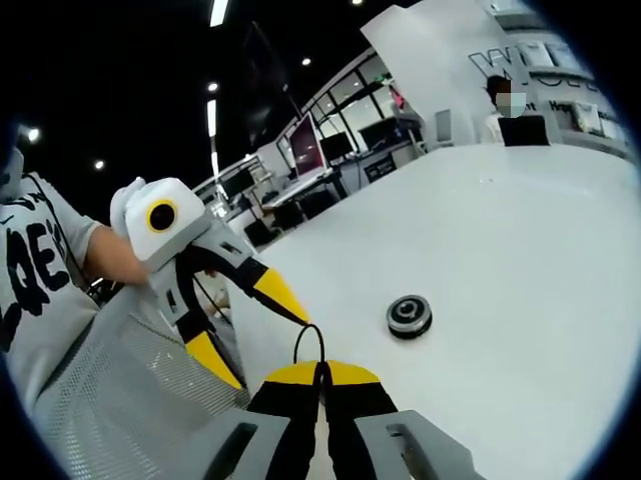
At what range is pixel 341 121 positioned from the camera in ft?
10.488

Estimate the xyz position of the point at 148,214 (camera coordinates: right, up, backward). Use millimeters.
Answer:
(-135, 32, -122)

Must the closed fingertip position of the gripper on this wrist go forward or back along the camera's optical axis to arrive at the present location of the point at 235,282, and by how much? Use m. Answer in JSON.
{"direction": "forward", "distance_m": 0.032}

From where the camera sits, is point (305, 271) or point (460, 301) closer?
point (460, 301)

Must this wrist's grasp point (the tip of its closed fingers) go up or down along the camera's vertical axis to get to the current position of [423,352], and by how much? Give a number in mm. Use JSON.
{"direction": "down", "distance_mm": 20}

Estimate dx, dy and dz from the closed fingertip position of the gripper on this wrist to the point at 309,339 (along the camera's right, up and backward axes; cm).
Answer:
(-1.8, -3.4, -10.3)

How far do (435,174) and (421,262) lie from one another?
1.416 feet

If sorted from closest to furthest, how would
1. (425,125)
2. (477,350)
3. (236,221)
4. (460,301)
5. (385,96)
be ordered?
(477,350) → (460,301) → (425,125) → (385,96) → (236,221)

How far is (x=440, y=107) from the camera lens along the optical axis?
4.786 ft

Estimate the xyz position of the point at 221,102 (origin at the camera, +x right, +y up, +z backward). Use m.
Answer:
(-1.396, 2.141, -2.135)

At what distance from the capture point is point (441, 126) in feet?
5.062

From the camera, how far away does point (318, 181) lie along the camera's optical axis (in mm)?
725

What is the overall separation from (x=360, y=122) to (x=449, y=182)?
3.246m

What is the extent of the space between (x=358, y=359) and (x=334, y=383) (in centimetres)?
11.2

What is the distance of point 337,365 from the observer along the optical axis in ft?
0.316

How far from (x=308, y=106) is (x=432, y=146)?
8.512 feet

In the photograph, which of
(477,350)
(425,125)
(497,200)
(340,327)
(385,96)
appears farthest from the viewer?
(385,96)

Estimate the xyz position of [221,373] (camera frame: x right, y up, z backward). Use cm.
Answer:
(-6.5, -7.7, -11.2)

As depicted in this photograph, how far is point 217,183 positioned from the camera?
3985 millimetres

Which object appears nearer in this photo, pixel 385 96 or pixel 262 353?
pixel 262 353

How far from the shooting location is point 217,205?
148.85 inches

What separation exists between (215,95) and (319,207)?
197.7 cm

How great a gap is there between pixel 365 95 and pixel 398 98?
120.0 cm

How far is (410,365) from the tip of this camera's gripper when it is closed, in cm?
7.7

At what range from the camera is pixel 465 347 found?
0.132m

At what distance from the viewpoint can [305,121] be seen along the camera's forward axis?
26.72 inches
